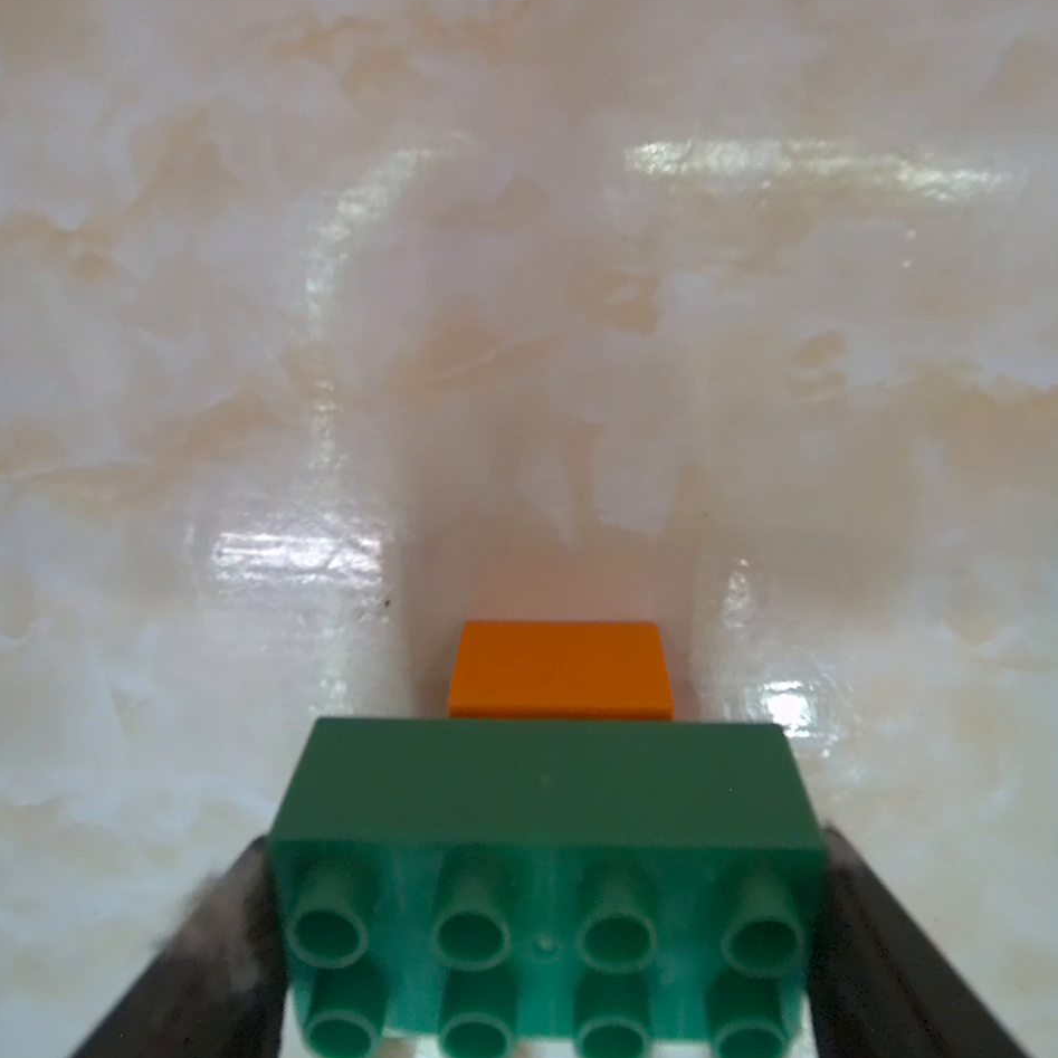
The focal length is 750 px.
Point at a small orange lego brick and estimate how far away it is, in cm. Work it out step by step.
Position in the image: (587, 673)
Edge pixels: (454, 670), (666, 671)
Size in pixels = sqrt((666 - 454)^2 + (671 - 670)^2) = 212 px
Physical size: about 3.2 cm
Depth = focal length * physical size / size in pixels = 750 * 3.2 / 212 = 11.3 cm
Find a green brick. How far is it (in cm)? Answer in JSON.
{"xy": [454, 835], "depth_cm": 8.1}
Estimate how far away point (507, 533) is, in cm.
11.8
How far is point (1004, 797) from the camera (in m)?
0.133
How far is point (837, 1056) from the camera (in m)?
0.067
